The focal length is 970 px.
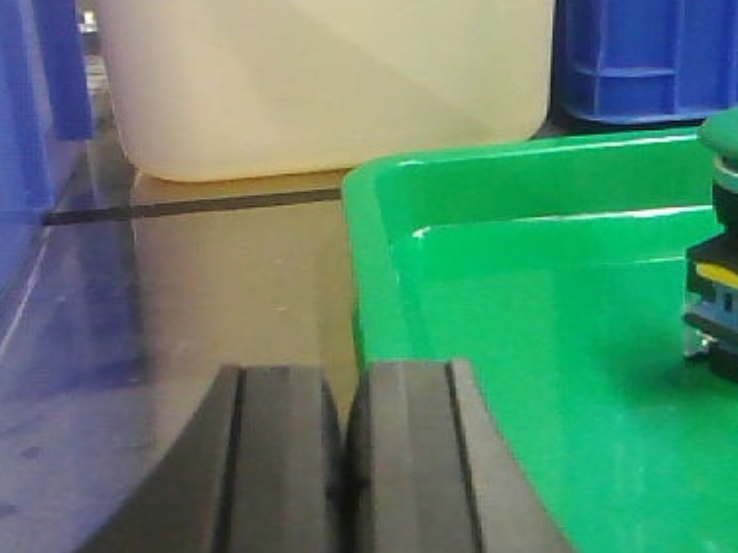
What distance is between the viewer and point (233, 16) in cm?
43.7

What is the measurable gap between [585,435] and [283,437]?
196 mm

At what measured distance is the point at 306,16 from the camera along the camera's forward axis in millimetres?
441

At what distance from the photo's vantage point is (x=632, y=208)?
1.359ft

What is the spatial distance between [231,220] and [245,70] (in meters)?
0.07

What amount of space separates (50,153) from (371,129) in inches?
6.09

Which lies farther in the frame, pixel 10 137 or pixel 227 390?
pixel 10 137

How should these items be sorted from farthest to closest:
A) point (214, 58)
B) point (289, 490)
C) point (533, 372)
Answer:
point (214, 58), point (533, 372), point (289, 490)

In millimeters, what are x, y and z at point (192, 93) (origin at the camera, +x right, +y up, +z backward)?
(-84, 86, -454)

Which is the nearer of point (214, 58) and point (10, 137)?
point (10, 137)

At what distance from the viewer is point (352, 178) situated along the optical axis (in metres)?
0.39

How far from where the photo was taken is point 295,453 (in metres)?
0.09

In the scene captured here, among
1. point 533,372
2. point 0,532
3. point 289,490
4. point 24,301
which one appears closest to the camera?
point 289,490

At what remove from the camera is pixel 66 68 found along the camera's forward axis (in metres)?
0.48

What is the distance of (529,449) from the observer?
273 millimetres

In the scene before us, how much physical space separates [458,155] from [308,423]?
12.63 inches

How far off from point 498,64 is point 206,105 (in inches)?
5.61

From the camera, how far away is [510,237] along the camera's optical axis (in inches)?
15.72

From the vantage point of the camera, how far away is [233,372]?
106mm

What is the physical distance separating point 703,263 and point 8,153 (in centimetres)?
27.1

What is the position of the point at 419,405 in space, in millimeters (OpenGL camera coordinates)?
(5, -13, -100)

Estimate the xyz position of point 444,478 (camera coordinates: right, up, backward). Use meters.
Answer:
(0.007, -0.018, -0.089)

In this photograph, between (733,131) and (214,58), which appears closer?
(733,131)
